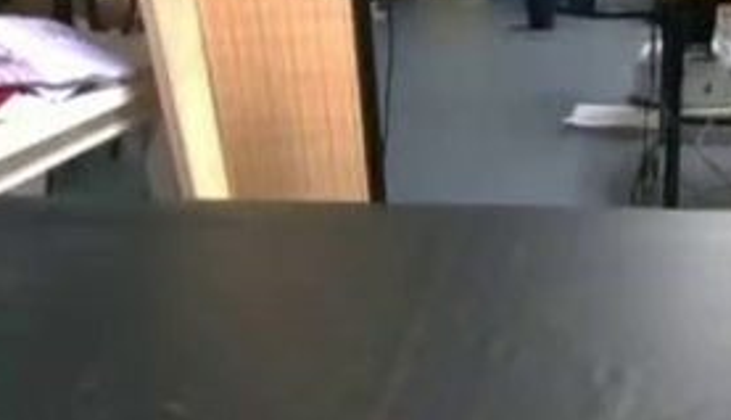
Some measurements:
How far is the surface at column 22, row 80 from me, looking through this camera? Give it in centimetres.

About 111.6 centimeters

From where the camera stands, is the surface at column 133, row 51 or the surface at column 288, row 106 closer?

The surface at column 133, row 51

Please determine how far apart the surface at column 618, row 286 and the surface at column 32, row 64 are. Give it in centimetres.

About 84.2 centimeters

Of the two, the surface at column 230, row 307 and the surface at column 32, row 64, which one is farther back?

The surface at column 32, row 64

The surface at column 618, row 286 vs the surface at column 544, row 363, which is nearer the lens?

The surface at column 544, row 363

